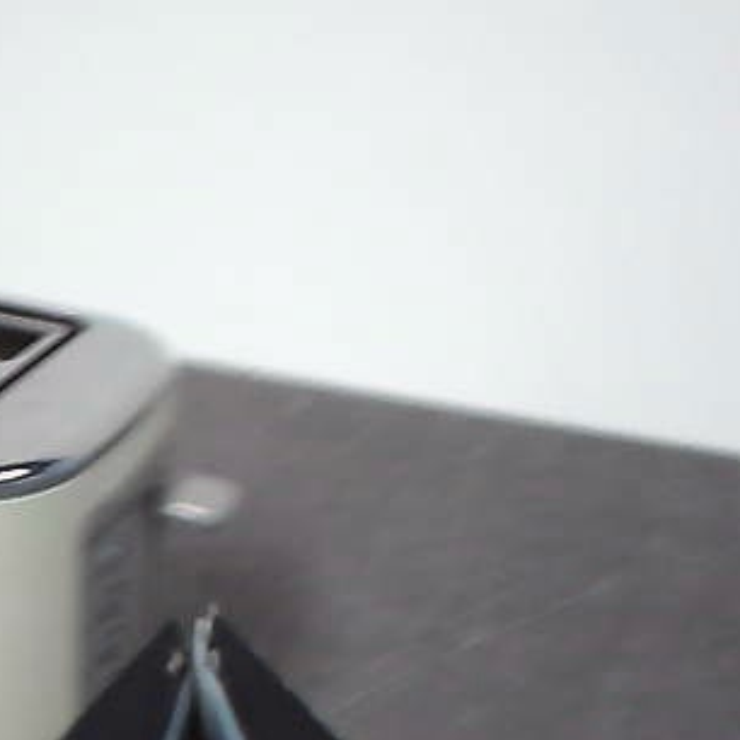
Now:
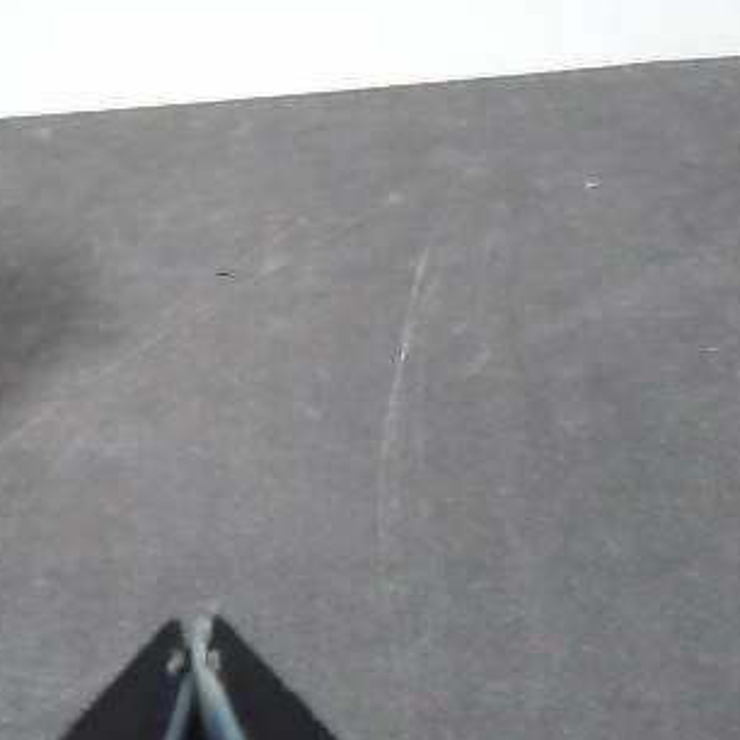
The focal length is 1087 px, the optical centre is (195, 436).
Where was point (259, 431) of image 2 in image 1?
out of view
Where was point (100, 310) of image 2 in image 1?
[317, 645]
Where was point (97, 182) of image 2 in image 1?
[337, 483]
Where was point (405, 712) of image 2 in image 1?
out of view
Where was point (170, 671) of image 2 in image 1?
on the gripper
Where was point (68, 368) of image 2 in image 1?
hidden
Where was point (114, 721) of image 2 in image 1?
on the gripper
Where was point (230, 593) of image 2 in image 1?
out of view
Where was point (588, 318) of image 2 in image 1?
out of view
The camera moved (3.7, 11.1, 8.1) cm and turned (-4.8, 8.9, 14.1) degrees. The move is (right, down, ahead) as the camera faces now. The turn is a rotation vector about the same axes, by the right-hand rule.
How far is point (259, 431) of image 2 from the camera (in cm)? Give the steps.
Same point in image 1: out of view, so can't triangulate
Depth by eye ~ 39.7 cm
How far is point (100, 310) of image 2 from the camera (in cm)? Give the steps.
Same point in image 1: (317, 645)
Lens distortion: small
Without the rotation = (317, 645) rotated by (4.8, -8.9, -14.1) degrees = (184, 537)
Disparity in y = 537 - 310 = 227 px
Pixels from centre = 537 - 436 = 101 px
Depth = (focal length * move down - pixels from centre * move ahead) / disparity = (1087 * 11.1 - 101 * 8.1) / 227 = (12065.7 - 818.1) / 227 = 11247.6 / 227 = 49.5 cm
